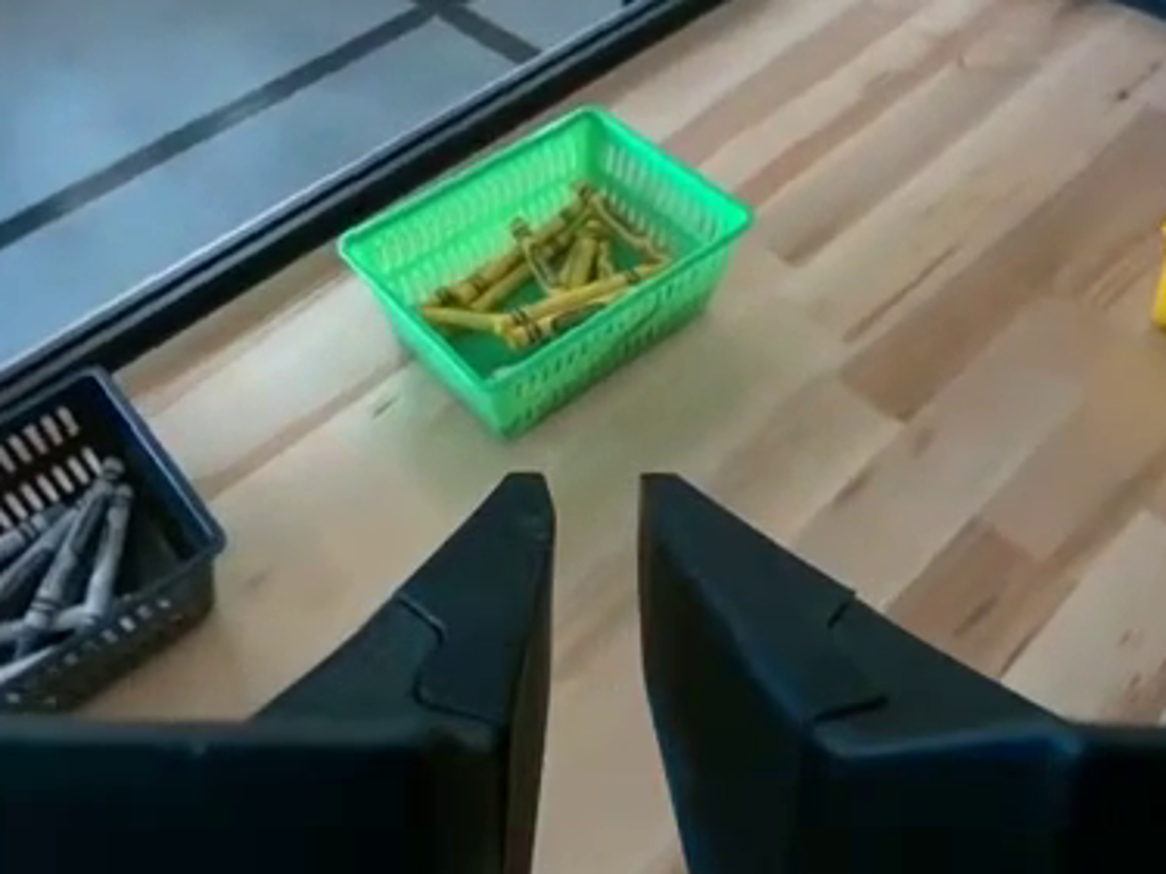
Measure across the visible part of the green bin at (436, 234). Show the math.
True size ≈ 11.5 cm
Edge pixels: (494, 157), (627, 356)
Size in pixels = √((627 − 494)² + (356 − 157)²) = 239 px
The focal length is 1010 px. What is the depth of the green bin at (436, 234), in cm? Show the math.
Depth = focal length × true size ÷ size in pixels = 1010 × 11.5 ÷ 239 = 48.6 cm
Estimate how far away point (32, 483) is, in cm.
40.8
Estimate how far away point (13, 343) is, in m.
1.679
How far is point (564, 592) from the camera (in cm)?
38.9
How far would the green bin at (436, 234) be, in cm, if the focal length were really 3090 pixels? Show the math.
Depth = focal length × true size ÷ size in pixels = 3090 × 11.5 ÷ 239 = 148.7 cm
